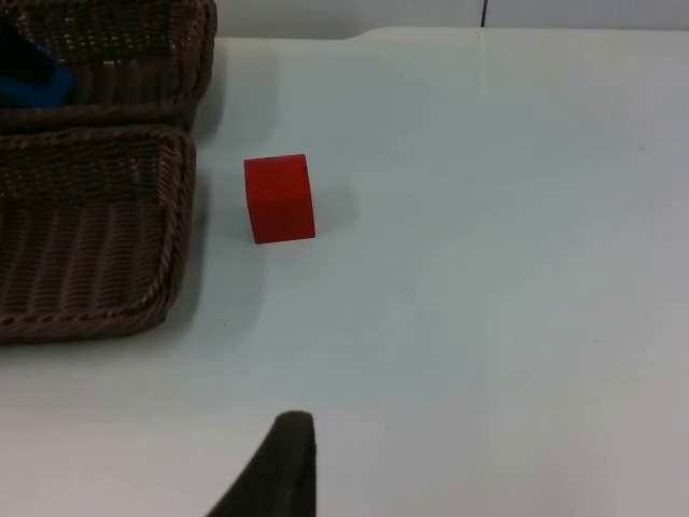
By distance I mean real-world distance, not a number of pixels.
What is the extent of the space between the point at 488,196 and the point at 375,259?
11.8 cm

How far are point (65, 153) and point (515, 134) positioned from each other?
15.21 inches

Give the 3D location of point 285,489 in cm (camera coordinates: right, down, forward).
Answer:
(-0.8, 2.8, 8.7)

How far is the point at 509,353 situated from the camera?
45.2cm

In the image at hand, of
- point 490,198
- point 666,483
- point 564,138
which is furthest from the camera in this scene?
point 564,138

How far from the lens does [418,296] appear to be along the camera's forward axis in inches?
19.17

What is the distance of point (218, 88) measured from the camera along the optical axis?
66.6 cm

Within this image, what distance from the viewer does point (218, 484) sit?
401 millimetres

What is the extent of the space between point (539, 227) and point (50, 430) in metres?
0.386

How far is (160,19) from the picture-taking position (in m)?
0.655

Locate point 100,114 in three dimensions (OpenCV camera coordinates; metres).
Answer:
(-0.195, -0.131, 0.534)

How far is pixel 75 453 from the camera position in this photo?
1.368 ft

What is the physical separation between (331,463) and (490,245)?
0.218m

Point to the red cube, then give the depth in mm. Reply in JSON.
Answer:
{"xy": [281, 198], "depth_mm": 491}

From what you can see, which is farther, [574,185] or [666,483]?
[574,185]

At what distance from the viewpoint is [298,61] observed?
0.691 metres

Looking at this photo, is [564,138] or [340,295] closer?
[340,295]

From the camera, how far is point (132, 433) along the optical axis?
42.5 centimetres
